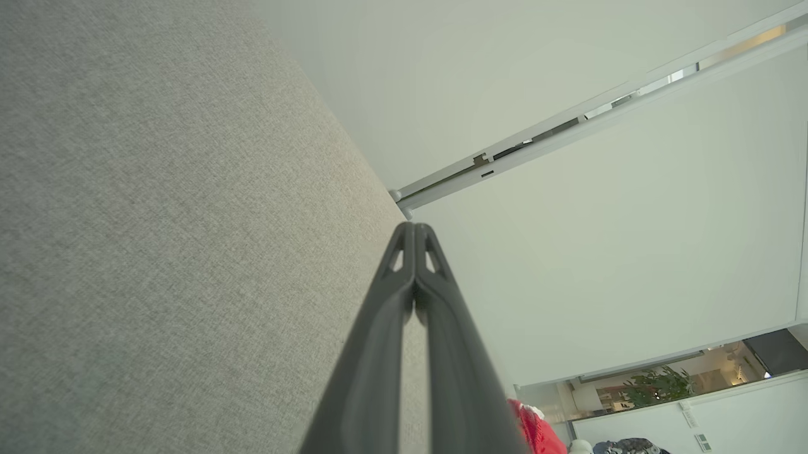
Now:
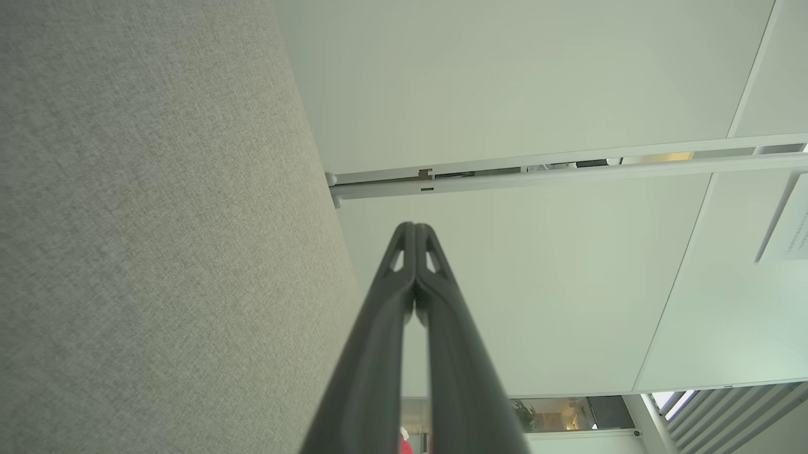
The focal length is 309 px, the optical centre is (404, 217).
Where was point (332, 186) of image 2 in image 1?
[398, 201]
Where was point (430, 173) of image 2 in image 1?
[486, 157]
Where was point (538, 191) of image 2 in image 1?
[605, 136]
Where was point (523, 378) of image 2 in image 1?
[658, 338]
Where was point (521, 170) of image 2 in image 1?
[579, 120]
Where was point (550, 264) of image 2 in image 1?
[647, 207]
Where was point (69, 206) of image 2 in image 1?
[217, 265]
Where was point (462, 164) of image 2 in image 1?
[514, 138]
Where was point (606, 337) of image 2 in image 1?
[744, 268]
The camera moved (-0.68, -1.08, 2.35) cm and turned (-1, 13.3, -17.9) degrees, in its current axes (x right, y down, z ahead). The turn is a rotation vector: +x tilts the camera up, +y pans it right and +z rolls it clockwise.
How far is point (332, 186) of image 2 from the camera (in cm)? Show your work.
Match in image 1: (398, 201)
Lens distortion: small
Without the rotation = (398, 201) rotated by (1, -13.3, 17.9) degrees = (332, 183)
Disparity in y = 183 - 186 = -3 px, too small to triangulate
Depth ≈ 85.6 cm
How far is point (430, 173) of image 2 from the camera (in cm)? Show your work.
Match in image 1: (486, 157)
Lens distortion: small
Without the rotation = (486, 157) rotated by (1, -13.3, 17.9) degrees = (428, 170)
Disparity in y = 170 - 173 = -3 px, too small to triangulate
Depth ≈ 81.5 cm
